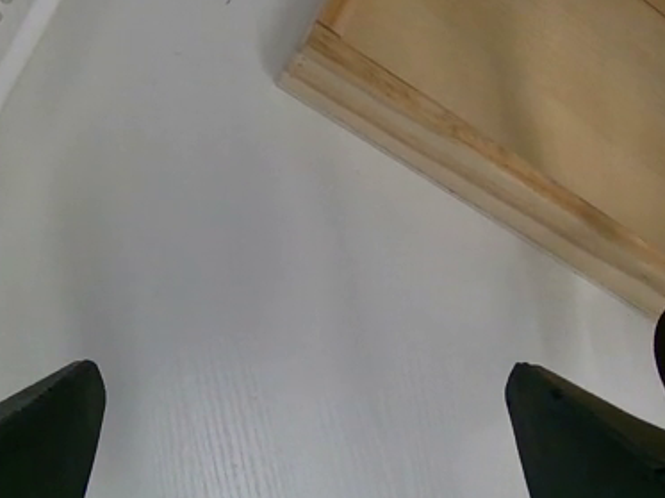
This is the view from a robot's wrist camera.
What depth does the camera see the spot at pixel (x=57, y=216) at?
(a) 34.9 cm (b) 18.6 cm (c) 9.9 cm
a
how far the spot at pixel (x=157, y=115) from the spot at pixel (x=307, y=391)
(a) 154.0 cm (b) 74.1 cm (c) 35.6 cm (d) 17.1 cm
d
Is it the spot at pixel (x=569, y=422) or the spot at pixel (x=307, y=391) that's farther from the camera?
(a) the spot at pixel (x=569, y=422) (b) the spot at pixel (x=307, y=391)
b
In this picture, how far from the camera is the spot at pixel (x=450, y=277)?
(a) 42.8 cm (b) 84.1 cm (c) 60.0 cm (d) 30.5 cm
a
